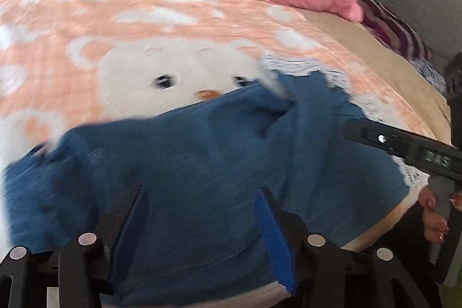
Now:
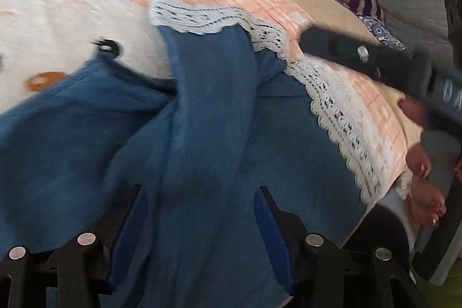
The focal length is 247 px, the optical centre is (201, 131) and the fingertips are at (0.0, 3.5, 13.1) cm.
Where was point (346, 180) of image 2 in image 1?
[396, 183]
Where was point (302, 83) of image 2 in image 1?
[360, 108]
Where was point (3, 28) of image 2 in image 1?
[163, 58]
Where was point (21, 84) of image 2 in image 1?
[194, 94]
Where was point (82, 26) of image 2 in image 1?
[221, 66]
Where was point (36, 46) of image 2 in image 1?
[195, 74]
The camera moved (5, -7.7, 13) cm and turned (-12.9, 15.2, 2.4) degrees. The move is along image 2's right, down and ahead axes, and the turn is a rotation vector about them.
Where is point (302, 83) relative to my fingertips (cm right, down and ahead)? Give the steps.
Same point in image 1: (360, 108)
Lens distortion: large, but it mostly cancels out here
Corrected for the turn = (360, 108) rotated by (12.9, -15.2, -2.4) degrees = (282, 51)
Shift in y = 51 - 83 = -32 px
Pixels from centre = 51 - 131 = -80 px
Depth = (focal length * move down - pixels from centre * move ahead) / shift = (247 * (-7.7) - (-80) * 13) / (-32) = (-1901.9 - (-1040)) / (-32) = -861.9 / (-32) = 26.9 cm
Right of the camera ~ 11.8 cm
Down from the camera ~ -5.6 cm
From the fingertips = (right, down, depth) - fingertips = (11.8, -5.6, 26.9) - (0.0, 3.5, 13.1) = (11.8, -9.1, 13.8) cm
Between the fingers? no
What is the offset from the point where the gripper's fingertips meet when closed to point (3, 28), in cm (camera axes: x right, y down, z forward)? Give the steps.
Same point in image 1: (163, 58)
Lens distortion: too large to triangulate
Estimated depth ~ 17.3 cm
Right of the camera ~ -20.0 cm
Down from the camera ~ -10.4 cm
From the fingertips = (right, down, depth) - fingertips = (-20.0, -10.4, 17.3) - (0.0, 3.5, 13.1) = (-20.0, -13.9, 4.2) cm
Between the fingers? no
